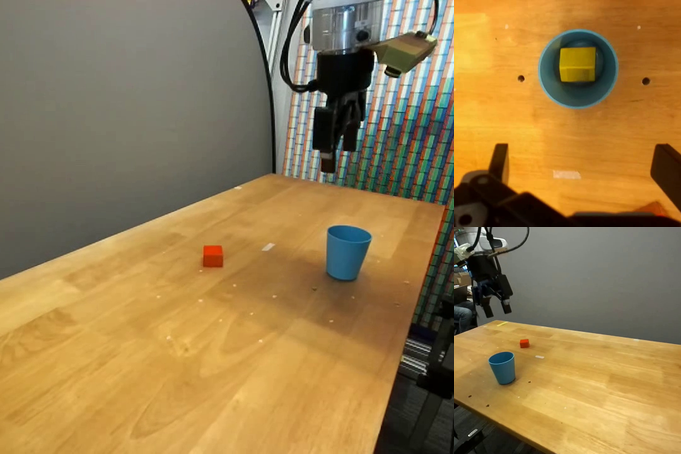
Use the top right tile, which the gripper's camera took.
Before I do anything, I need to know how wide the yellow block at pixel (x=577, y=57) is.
My estimate is 0.043 meters.
